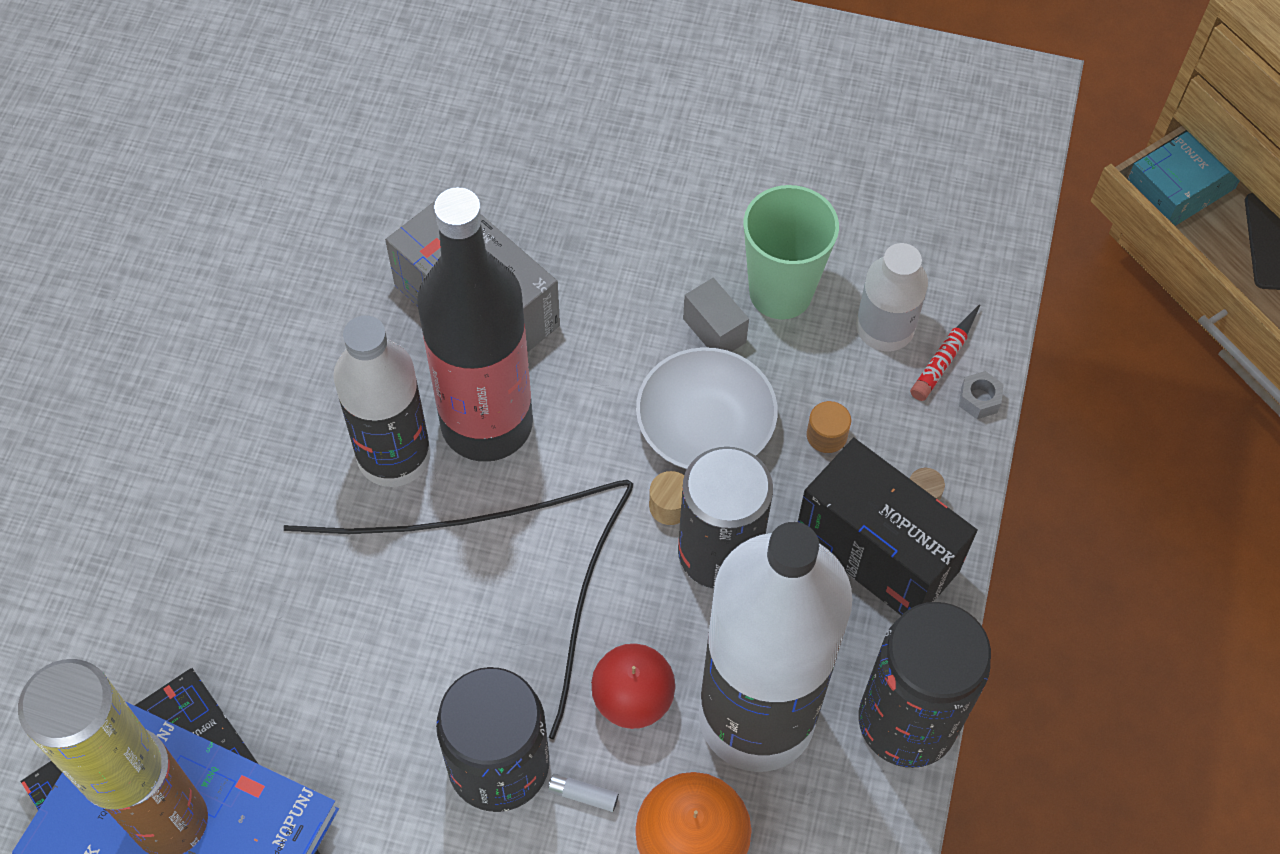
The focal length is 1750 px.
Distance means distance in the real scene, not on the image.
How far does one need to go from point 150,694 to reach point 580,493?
36.3cm

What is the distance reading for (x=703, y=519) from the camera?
49.73 inches

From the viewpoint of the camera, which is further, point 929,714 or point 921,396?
point 921,396

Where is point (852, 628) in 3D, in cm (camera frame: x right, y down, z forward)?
(16.4, 15.6, 135.2)

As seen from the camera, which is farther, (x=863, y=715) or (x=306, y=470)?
(x=306, y=470)

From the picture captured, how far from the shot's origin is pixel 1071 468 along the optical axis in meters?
2.286

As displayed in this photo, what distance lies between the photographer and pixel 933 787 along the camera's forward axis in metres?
1.293

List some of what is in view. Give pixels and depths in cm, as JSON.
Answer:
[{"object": "box", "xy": [885, 528], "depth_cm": 130.4}, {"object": "cylinder", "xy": [666, 497], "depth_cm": 137.1}]

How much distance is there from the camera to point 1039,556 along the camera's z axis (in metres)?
2.226

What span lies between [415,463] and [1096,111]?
153.0 cm

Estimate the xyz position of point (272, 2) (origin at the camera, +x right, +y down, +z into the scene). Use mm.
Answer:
(-344, -398, 1641)

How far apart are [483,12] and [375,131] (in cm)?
16.7

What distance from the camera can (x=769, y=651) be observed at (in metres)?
1.089

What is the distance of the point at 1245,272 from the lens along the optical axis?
2.187 metres

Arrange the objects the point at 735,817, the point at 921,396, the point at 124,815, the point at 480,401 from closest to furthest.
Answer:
the point at 124,815 → the point at 735,817 → the point at 480,401 → the point at 921,396

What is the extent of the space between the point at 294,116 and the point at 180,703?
560 mm

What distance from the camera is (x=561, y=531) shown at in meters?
1.388

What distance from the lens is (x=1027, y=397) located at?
2.336 meters
